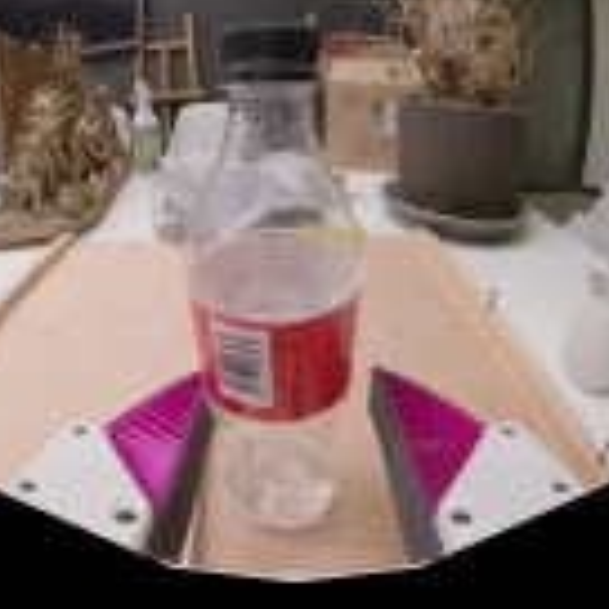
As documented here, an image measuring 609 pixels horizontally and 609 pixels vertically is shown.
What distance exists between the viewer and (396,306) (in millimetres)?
410

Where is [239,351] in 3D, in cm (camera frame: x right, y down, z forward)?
(-2.0, 1.5, 11.9)

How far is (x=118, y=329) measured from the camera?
0.36 meters

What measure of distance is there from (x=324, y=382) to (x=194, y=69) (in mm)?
2509

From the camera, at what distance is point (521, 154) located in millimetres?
514

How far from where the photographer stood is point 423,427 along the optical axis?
0.12 m

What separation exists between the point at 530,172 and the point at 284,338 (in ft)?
12.48

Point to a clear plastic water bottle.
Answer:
(270, 284)

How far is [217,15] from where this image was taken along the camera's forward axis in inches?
75.34

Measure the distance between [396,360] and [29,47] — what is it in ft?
3.00

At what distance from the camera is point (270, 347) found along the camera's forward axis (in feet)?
0.39

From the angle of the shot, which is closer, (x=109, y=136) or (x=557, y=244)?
(x=557, y=244)

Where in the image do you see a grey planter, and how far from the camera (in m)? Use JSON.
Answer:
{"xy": [463, 154], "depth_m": 0.495}

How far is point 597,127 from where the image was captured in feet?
9.20

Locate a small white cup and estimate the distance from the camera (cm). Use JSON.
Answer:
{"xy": [606, 333], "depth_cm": 24.7}

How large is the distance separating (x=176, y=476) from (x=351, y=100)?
2.863 feet

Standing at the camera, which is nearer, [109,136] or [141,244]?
[141,244]

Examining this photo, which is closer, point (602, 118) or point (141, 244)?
point (141, 244)

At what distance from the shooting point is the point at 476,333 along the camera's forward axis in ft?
1.20

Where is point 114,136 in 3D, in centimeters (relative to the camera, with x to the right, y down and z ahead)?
(-48.5, -40.3, 83.6)

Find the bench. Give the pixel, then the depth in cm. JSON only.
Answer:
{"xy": [64, 333], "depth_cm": 34.9}
